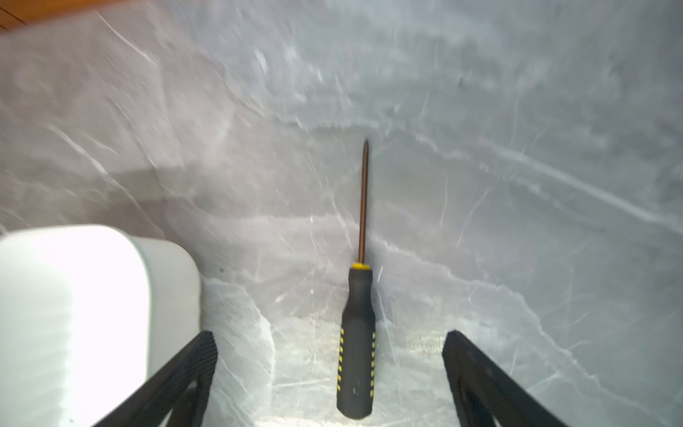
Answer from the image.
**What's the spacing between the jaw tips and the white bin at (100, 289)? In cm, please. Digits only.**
27.0

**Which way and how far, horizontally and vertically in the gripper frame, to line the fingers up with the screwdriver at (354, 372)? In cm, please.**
right 1.4, then down 7.6

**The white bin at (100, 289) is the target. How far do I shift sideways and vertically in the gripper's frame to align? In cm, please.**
left 22.8, then down 8.6

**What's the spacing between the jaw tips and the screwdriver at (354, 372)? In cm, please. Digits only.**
8.5

